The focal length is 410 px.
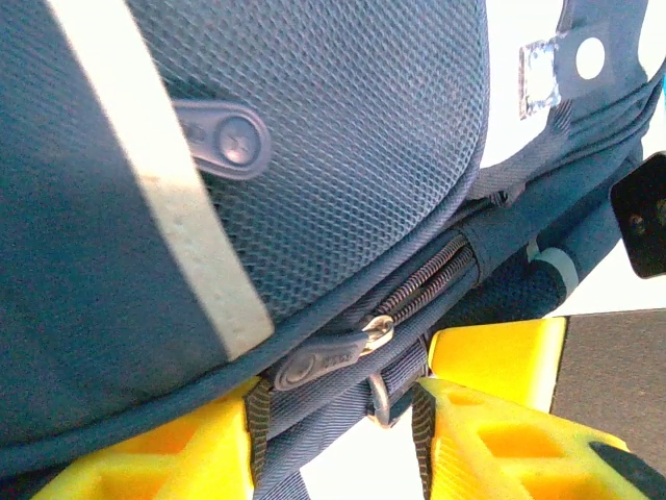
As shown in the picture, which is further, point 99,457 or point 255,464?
point 255,464

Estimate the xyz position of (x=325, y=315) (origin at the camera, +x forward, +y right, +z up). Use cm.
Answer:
(8.4, -0.2, -1.4)

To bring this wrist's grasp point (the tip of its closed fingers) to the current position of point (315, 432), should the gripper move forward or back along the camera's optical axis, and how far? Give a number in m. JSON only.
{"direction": "forward", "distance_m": 0.031}

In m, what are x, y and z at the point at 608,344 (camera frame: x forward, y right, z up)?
(0.101, 0.070, -0.024)

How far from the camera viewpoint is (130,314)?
0.064 m

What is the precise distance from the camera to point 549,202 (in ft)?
0.524

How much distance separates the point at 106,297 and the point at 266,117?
0.039 meters

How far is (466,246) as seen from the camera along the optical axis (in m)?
0.135

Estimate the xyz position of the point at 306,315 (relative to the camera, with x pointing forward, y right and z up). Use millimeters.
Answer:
(81, -5, -13)

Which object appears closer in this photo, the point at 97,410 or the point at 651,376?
the point at 97,410

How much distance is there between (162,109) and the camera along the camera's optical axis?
0.061 m

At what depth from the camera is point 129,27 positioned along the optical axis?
57mm

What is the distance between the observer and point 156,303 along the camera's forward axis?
65mm

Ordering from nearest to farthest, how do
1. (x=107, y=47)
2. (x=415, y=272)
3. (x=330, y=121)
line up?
(x=107, y=47)
(x=330, y=121)
(x=415, y=272)

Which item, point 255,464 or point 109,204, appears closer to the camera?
point 109,204

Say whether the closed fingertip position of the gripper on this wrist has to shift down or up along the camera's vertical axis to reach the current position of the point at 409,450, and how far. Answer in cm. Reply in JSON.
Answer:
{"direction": "down", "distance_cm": 5.4}

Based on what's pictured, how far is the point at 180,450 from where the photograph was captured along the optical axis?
64 mm

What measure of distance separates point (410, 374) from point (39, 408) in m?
0.105

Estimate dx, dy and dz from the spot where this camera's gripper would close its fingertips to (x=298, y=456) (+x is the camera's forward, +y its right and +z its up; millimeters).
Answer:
(29, -12, -29)

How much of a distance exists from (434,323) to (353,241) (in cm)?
6.7

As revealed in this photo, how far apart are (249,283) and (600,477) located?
0.060 meters

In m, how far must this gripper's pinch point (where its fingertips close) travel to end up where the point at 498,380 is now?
0.048

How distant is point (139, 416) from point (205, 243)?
0.100 ft

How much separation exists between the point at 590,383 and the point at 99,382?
10.9 centimetres

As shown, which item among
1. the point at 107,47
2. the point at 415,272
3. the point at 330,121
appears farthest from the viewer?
the point at 415,272

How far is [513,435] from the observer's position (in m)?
0.070

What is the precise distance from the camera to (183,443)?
0.065 metres
